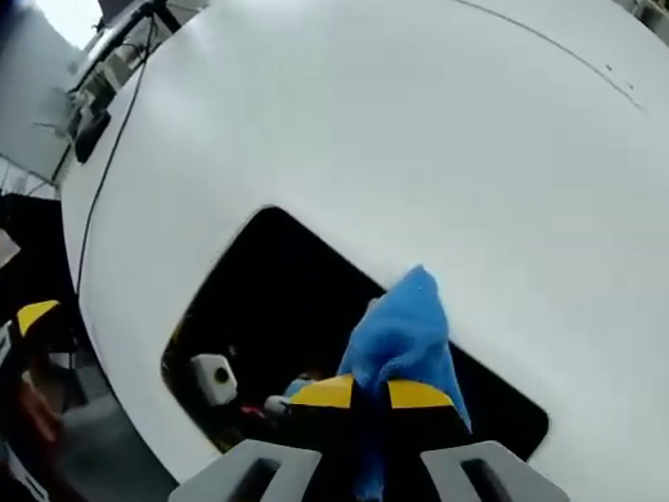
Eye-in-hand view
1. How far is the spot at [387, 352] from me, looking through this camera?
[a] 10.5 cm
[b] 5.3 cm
[a] 10.5 cm
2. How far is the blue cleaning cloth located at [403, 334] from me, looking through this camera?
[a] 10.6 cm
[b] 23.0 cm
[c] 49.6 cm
[a] 10.6 cm
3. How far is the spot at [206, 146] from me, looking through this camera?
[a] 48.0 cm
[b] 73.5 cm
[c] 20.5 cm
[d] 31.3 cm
[c] 20.5 cm
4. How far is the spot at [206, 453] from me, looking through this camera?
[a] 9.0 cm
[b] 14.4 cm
[b] 14.4 cm
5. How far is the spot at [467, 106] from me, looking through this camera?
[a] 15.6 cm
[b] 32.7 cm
[a] 15.6 cm
